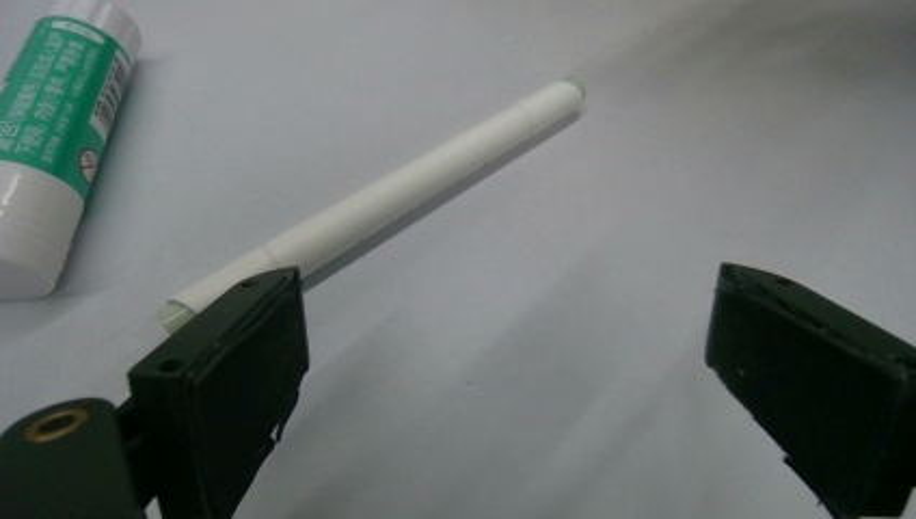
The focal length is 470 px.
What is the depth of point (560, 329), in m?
0.128
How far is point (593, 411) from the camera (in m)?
0.118
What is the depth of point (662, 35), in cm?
19.7
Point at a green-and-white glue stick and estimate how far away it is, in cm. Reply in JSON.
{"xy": [59, 130], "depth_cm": 12.3}
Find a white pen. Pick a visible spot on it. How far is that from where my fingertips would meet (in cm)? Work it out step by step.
Where the fingertips would meet: pixel (498, 290), depth ≈ 11.4 cm
White pen: pixel (379, 200), depth ≈ 13.4 cm
Ahead = object depth - fingertip depth = 13.4 - 11.4 = 2.0 cm
Right of the fingertips ≈ -3.2 cm
Down from the fingertips ≈ -2.4 cm
Straight-line distance = √(ahead² + right² + down²) = √(2.0² + (-3.2)² + (-2.4)²) = 4.5 cm
